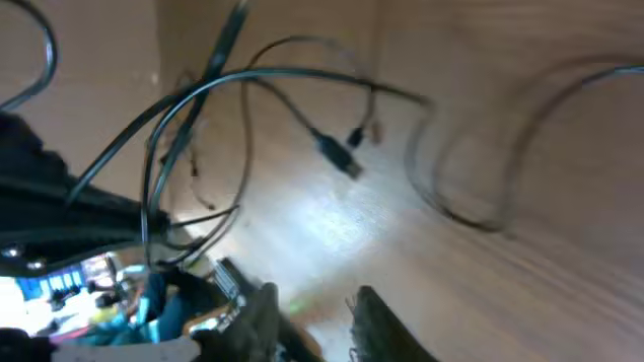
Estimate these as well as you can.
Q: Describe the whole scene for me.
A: Dark cables loop and tangle across a smooth brown surface that catches a bright patch of light. Parts of a black gripper show at the left and bottom edges. The lower left corner is a blurry, cluttered background with bright light and some teal and blue colours.
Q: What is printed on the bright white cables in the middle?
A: The cables are dark, not white.
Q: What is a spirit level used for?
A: Checking whether a surface is level or upright.
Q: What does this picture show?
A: It is a slightly blurry close view of dark cords with small connectors over a brown surface, with black gripper parts at the edges.
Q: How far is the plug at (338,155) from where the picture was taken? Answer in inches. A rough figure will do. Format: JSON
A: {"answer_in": 15}
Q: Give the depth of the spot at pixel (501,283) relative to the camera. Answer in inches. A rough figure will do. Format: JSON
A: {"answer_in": 11}
